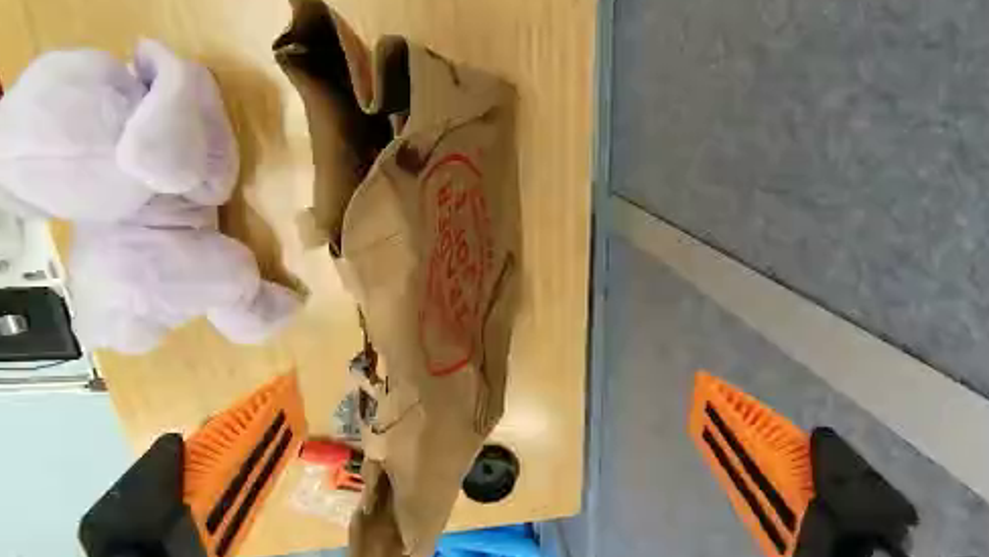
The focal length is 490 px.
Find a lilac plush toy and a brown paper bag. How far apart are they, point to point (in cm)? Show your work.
Lilac plush toy: at (102, 145), depth ≈ 33.5 cm
Brown paper bag: at (409, 246), depth ≈ 28.4 cm
Offset across the image ≈ 23.6 cm
Depth offset = 33.5 - 28.4 = 5.1 cm
Straight-line distance = √(offset across the image² + depth offset²) = √(23.6² + 5.1²) = 24.1 cm
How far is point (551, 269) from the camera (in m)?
0.588
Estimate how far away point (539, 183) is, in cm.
54.8
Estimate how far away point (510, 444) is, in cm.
67.0
